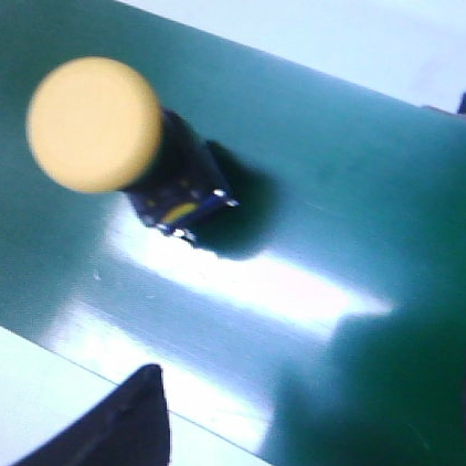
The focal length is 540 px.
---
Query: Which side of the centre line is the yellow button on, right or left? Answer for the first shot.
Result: left
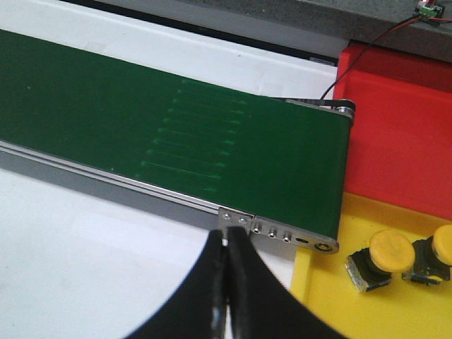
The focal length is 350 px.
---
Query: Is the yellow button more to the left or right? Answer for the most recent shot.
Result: right
